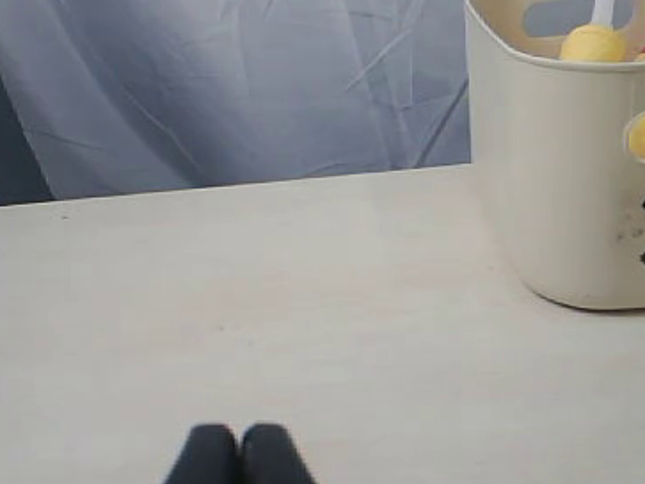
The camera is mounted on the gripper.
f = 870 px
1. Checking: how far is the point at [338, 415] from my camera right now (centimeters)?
43.9 centimeters.
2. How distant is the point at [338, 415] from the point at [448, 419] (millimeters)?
53 millimeters.
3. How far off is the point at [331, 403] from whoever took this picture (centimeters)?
44.8 centimeters.
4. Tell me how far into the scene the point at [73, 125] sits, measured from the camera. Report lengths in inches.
37.5 inches.
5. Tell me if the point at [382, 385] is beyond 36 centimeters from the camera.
Yes.
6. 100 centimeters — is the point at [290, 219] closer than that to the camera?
Yes.
